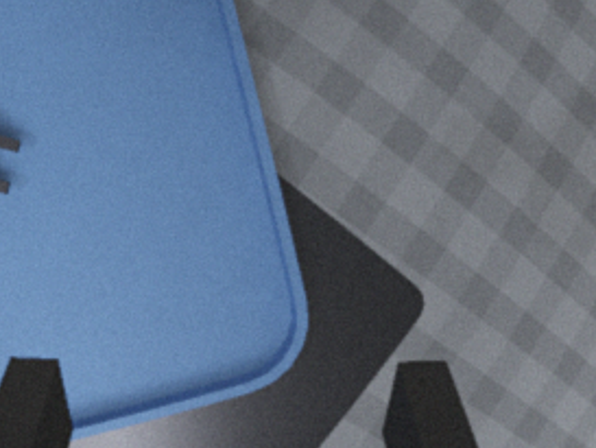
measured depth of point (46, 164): 318 mm
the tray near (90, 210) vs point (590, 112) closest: The tray near (90, 210)
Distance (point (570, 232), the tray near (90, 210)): 302 mm
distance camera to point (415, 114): 369 mm
